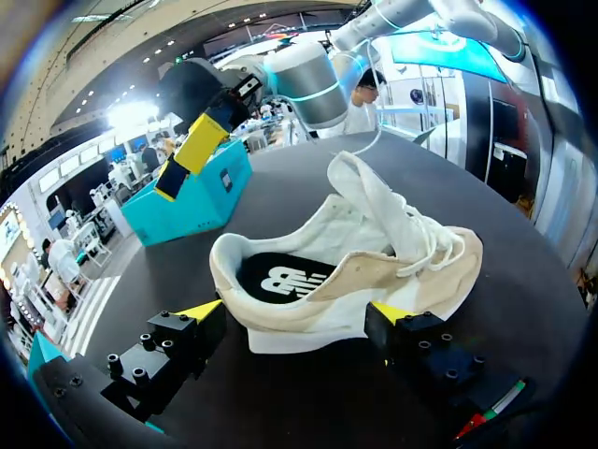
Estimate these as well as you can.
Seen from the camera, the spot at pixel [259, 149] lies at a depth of 240.0 centimetres.
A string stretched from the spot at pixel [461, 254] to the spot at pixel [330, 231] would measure 12.5 centimetres.
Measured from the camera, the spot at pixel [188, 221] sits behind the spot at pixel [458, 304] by 27.3 centimetres.
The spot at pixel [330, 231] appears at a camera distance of 18.0 centimetres.
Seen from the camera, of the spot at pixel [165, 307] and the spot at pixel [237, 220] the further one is the spot at pixel [237, 220].
